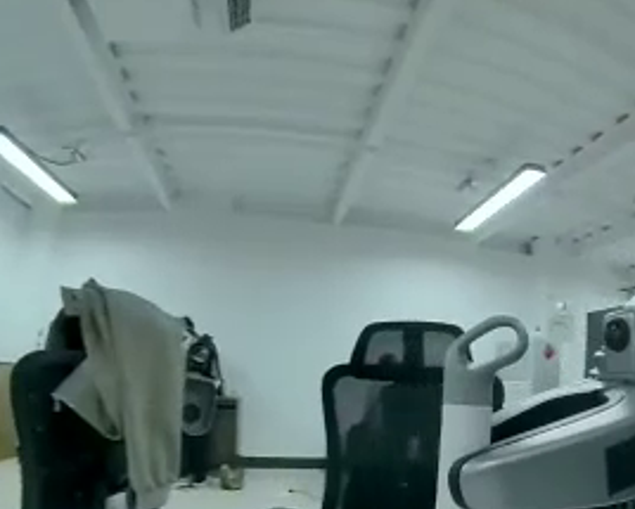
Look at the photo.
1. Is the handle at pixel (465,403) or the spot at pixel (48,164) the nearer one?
the handle at pixel (465,403)
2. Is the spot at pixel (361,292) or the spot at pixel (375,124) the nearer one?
the spot at pixel (375,124)
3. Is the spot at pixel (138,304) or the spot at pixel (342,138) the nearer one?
the spot at pixel (138,304)
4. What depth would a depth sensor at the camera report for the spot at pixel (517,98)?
240 cm
